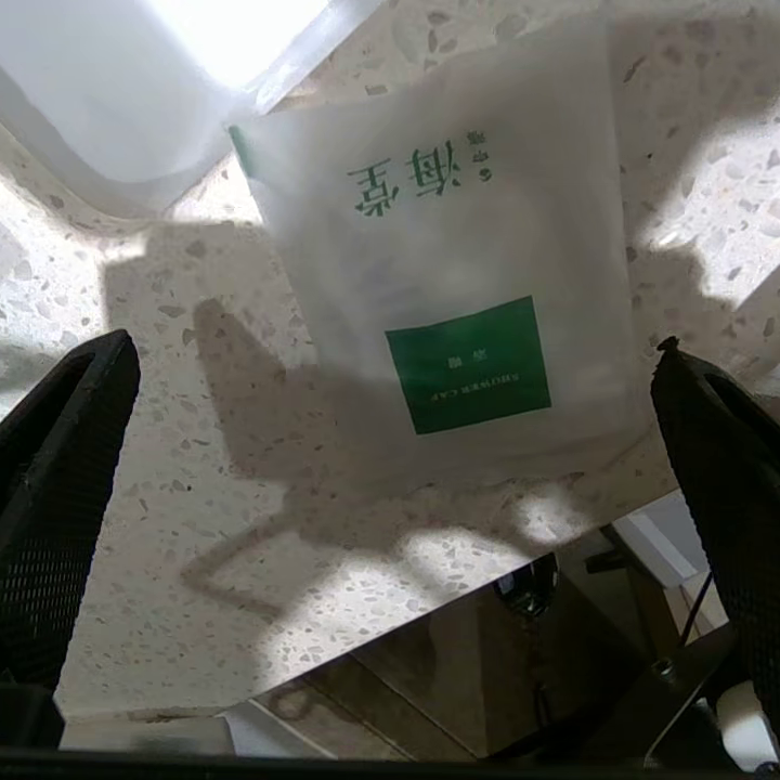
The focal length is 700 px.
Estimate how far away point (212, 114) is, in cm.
14.0
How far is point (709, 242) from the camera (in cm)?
14.1
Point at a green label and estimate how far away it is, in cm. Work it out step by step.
Pixel: (470, 361)
Edges: (401, 386), (540, 351)
Apparent span = √((540 - 401)² + (386 - 351)²) = 143 px
Real span ≈ 2.9 cm
Distance from the camera = focal length × real span / apparent span = 700 × 2.9 / 143 = 14.2 cm
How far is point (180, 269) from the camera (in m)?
0.154
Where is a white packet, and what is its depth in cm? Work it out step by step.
Pixel: (455, 261)
Edges: (309, 329), (622, 229)
Apparent span = √((622 - 309)² + (329 - 229)²) = 329 px
Real span ≈ 6.4 cm
Distance from the camera = focal length × real span / apparent span = 700 × 6.4 / 329 = 13.6 cm
